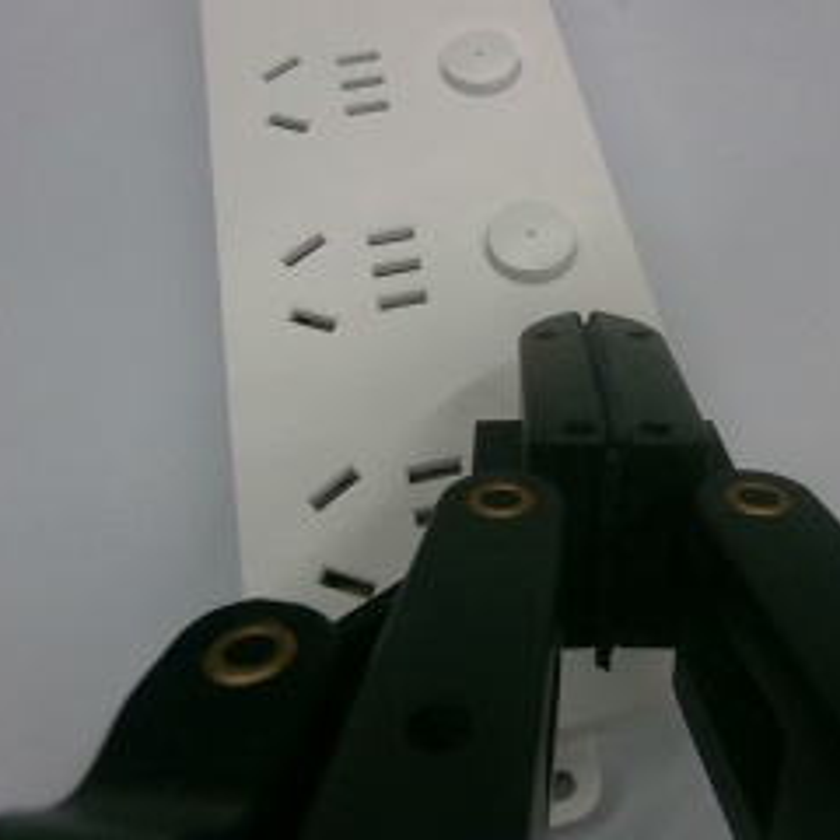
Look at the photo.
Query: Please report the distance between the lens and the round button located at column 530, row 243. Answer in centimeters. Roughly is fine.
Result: The round button located at column 530, row 243 sits about 12 centimeters away.
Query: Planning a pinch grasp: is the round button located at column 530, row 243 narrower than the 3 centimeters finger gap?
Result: yes
